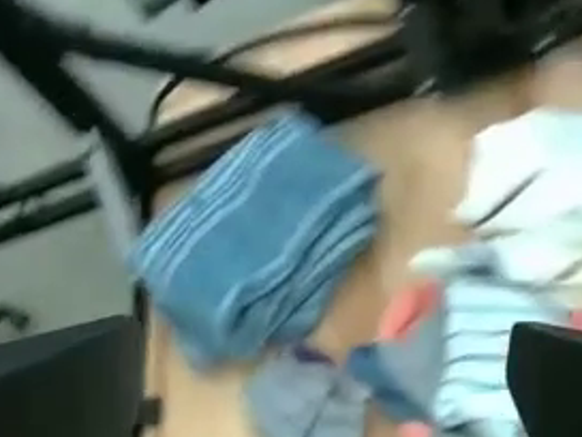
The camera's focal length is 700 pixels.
How far away does point <28, 328> sit from the point where this was shot (inches)? Leave out the unit. -> 74.2
Checking: how far is point <253, 281> from my camera right now (inches)? Leave out the unit. -> 22.0
How much extra distance from the camera does point <11, 268> have compared with point <249, 305> (inches)? Leave out the unit. -> 58.7
